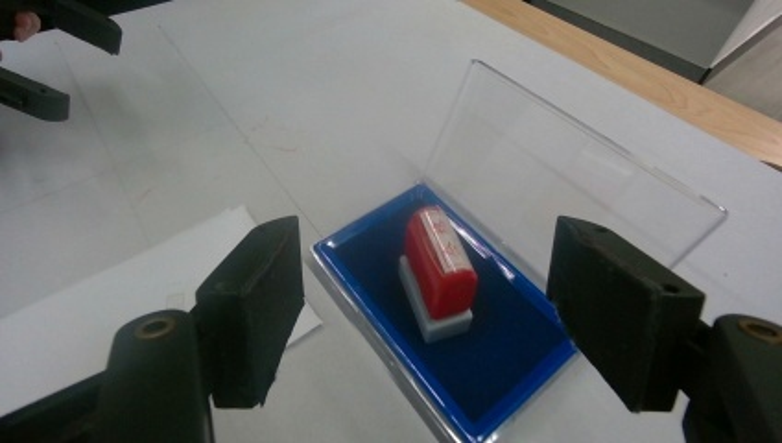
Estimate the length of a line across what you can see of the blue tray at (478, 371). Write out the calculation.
Real span ≈ 12.8 cm
Edges: (380, 209), (523, 402)
Span in pixels = √((523 − 380)² + (402 − 209)²) = 240 px
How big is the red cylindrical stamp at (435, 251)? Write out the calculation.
Real span ≈ 4.9 cm
Edges: (419, 211), (460, 312)
Span in pixels = √((460 − 419)² + (312 − 211)²) = 109 px
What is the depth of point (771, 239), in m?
0.253
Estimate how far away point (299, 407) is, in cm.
19.3
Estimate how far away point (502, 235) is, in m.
0.254
